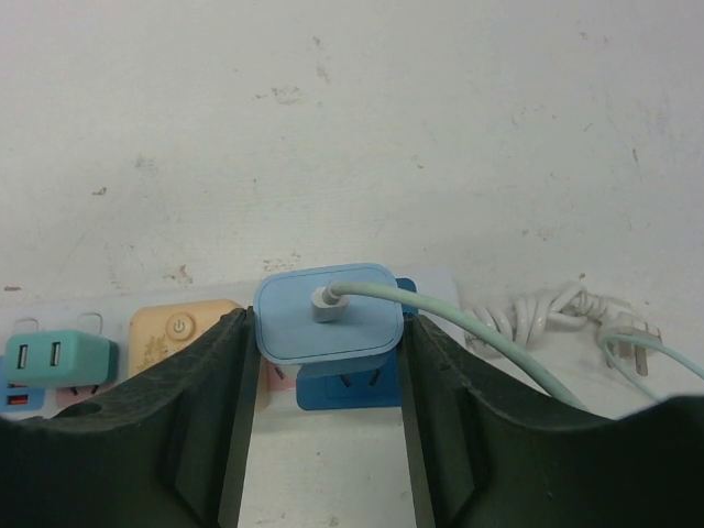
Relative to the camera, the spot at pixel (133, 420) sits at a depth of 6.3 centimetres.
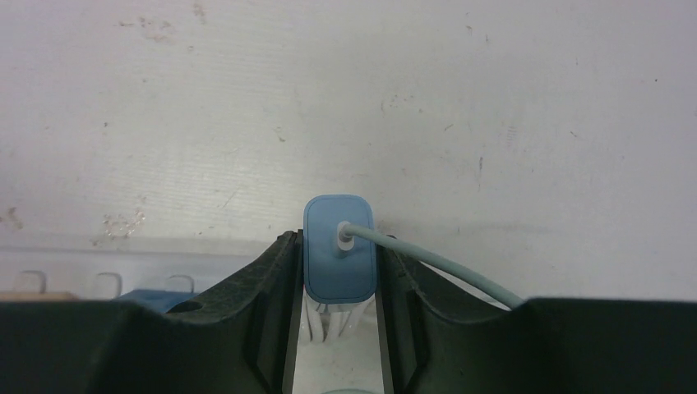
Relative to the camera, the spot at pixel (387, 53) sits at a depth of 27.2 centimetres.
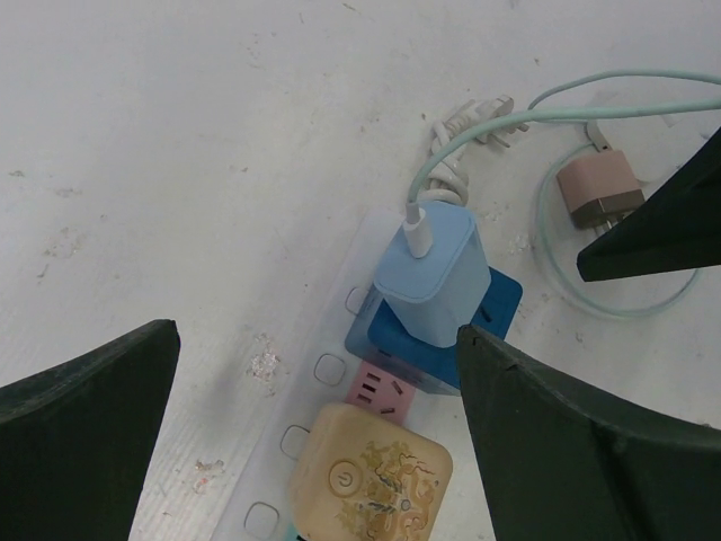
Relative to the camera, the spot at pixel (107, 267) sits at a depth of 28.6 centimetres.
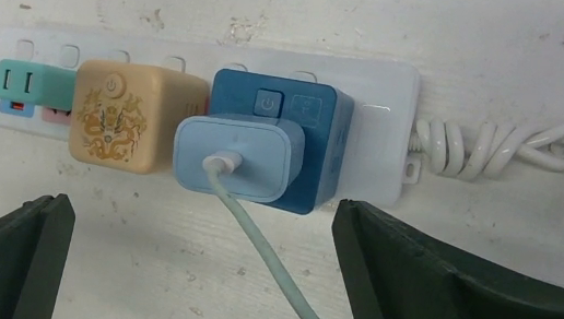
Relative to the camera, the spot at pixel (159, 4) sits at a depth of 32.9 centimetres.
